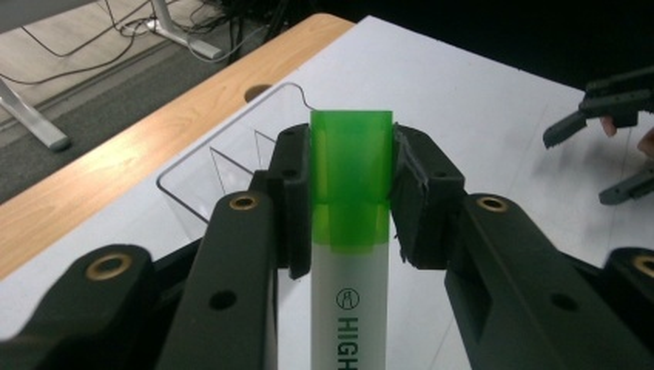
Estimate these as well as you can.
Given the surface at (x=485, y=97) and the translucent green cap @ (x=350, y=224), the farther one from the lens is the surface at (x=485, y=97).
Given the surface at (x=71, y=141) and the surface at (x=190, y=79), the farther one from the lens is the surface at (x=190, y=79).
Given the surface at (x=383, y=108) and the surface at (x=134, y=14), the farther one from the lens is the surface at (x=134, y=14).
Given the surface at (x=255, y=262) and the surface at (x=3, y=150), the farther one from the lens is the surface at (x=3, y=150).
Between the surface at (x=485, y=97) and the translucent green cap @ (x=350, y=224), the distance is 16 inches.
A straight line from the surface at (x=190, y=79) to the surface at (x=383, y=108) would be 55 inches long.
